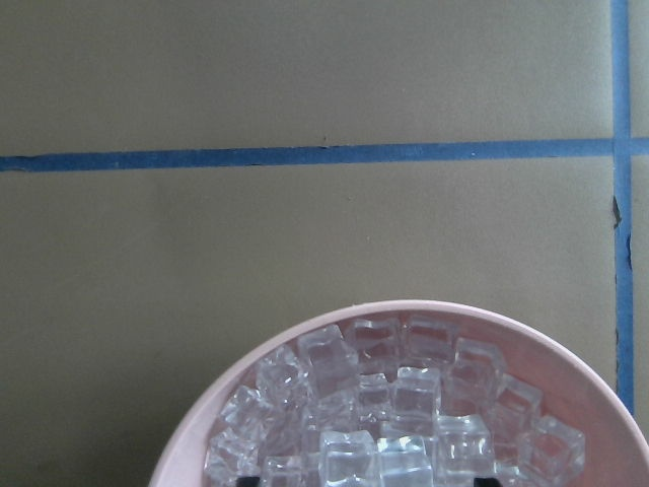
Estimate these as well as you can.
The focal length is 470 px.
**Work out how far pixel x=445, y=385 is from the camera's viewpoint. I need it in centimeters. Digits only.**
22.4

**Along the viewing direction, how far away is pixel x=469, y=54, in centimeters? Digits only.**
26.8

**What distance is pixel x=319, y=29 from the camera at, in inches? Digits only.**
10.4

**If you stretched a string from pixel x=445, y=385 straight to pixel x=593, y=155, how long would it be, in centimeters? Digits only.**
16.1

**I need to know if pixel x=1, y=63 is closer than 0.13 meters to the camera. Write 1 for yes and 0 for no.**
0

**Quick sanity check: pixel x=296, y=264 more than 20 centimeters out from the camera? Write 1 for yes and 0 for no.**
1

